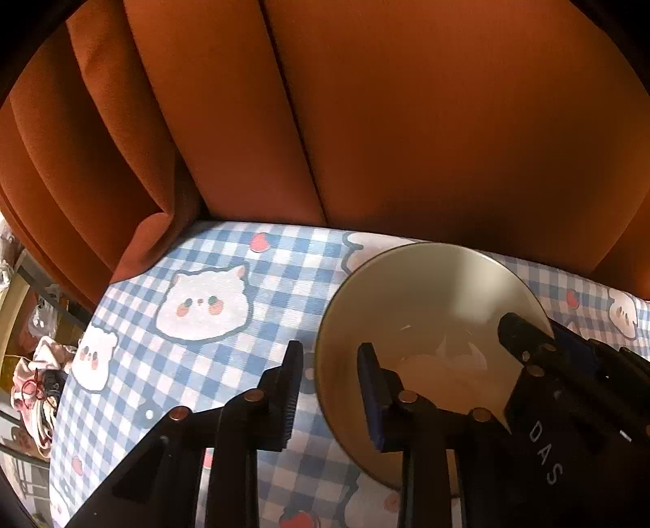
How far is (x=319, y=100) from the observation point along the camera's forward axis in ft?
0.43

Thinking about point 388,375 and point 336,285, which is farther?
point 336,285

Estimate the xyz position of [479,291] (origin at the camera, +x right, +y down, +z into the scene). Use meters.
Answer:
(0.091, 0.005, 0.130)

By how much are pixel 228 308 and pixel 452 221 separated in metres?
0.21

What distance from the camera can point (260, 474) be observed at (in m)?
0.12

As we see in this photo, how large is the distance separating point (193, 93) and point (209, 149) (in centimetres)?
5.3

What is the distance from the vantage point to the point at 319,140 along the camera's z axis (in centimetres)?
16.2

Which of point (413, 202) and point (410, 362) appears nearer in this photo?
point (410, 362)

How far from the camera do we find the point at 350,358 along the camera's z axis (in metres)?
0.12

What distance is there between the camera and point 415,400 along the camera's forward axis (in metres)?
0.07

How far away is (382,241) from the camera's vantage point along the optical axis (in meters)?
0.23

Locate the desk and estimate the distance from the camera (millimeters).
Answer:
[227, 251], 236 millimeters

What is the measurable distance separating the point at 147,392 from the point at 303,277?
0.17 meters

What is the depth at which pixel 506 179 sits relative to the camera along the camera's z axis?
14.4 cm

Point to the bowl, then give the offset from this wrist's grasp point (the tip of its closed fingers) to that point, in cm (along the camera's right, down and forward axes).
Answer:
[425, 293], offset (5.8, -2.9, 1.0)

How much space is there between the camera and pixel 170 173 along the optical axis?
164 millimetres

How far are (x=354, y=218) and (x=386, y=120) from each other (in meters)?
0.10

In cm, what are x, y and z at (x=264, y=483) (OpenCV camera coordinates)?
(-4.1, 12.9, 12.0)

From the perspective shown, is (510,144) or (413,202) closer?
(510,144)

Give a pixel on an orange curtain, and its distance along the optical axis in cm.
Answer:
(365,121), 14.1 cm
